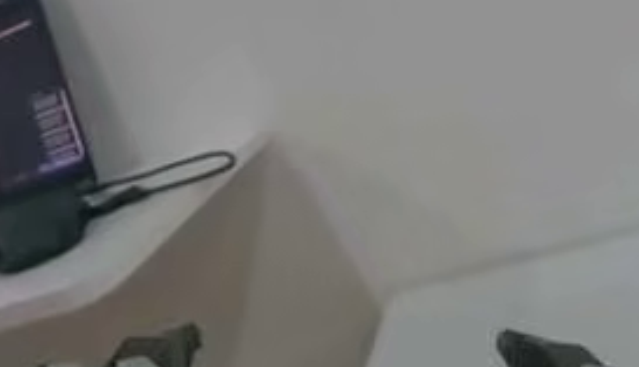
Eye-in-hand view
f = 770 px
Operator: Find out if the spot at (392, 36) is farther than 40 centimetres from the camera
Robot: yes
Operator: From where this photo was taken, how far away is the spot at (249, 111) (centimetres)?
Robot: roughly 77.0 centimetres
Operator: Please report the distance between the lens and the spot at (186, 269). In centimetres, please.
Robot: roughly 84.1 centimetres
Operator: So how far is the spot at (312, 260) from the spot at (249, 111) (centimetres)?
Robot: roughly 16.7 centimetres
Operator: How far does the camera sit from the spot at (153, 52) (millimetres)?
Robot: roughly 777 millimetres
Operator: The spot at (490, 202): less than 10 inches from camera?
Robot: no
